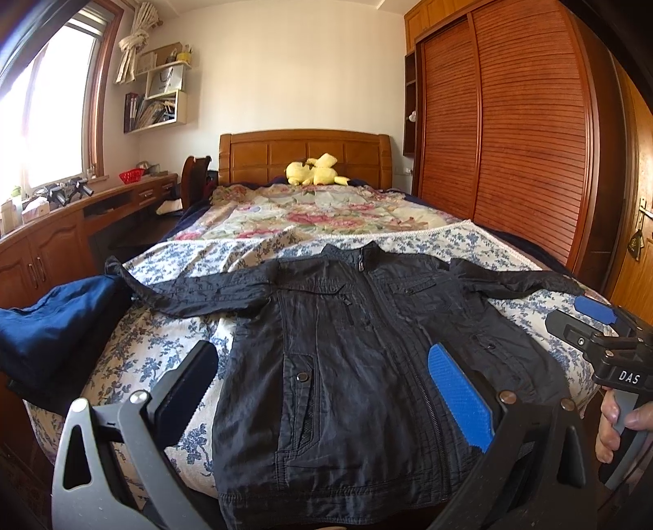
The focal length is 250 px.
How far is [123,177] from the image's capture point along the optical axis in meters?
1.315

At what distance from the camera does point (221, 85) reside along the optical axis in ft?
5.089

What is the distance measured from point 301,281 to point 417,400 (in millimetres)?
382

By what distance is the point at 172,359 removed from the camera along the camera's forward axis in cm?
32.6

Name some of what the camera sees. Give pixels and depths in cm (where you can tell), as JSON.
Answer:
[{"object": "blue-flowered cover", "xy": [155, 338], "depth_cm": 36.9}, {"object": "yellow plush toy", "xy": [314, 171], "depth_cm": 177.5}, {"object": "dark blue garment", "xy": [53, 322]}, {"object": "floral quilt", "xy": [310, 216]}, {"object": "slatted wardrobe", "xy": [522, 135]}, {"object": "black zip jacket", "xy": [359, 359], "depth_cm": 33.7}]

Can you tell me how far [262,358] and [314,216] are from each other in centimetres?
97.1

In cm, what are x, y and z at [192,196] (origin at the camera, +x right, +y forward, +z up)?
(-78.0, 130.1, 44.4)

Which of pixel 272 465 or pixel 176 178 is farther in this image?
pixel 176 178

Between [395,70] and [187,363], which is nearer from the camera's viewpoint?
[187,363]

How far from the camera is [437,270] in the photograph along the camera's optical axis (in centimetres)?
61.5

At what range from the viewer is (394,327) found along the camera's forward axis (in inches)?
16.66

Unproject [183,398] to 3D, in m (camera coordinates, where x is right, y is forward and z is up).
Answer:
(-0.051, 0.072, -0.046)

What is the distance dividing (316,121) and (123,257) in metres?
1.760

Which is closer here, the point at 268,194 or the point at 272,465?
the point at 272,465

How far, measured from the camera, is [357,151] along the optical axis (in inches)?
75.67

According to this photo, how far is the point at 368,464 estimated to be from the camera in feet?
0.626

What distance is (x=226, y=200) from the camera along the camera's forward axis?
4.854 ft

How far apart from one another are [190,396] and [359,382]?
9.87 inches
